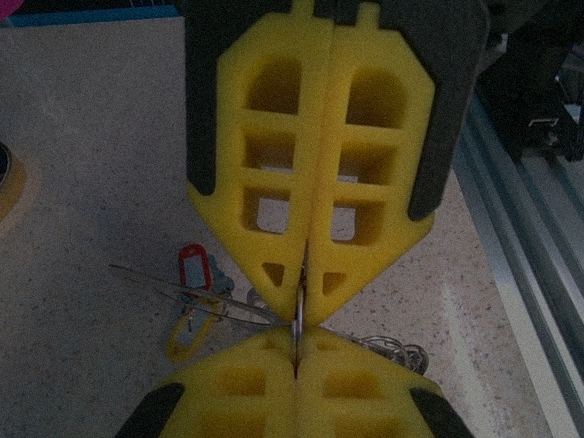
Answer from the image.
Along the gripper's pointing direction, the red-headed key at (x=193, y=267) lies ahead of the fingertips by 0.153 m.
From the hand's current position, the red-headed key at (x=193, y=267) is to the left.
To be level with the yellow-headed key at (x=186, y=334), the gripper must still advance 0.113 m.
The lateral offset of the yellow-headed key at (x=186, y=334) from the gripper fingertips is 0.076 m to the left.
